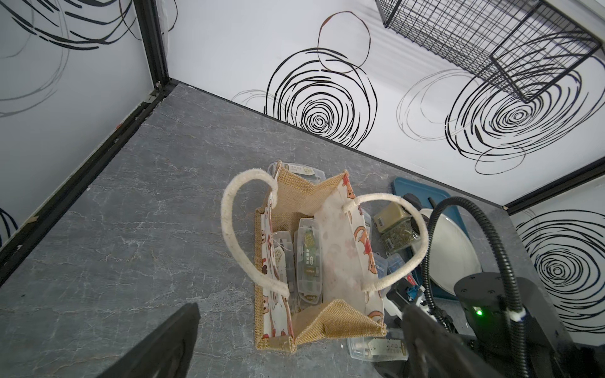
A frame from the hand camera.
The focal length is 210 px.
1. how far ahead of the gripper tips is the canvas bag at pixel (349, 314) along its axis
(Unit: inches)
3.8 in.
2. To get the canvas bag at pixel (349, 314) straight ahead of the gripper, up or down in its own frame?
Go down.
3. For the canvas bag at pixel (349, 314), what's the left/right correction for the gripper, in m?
0.057 m right, more or less.
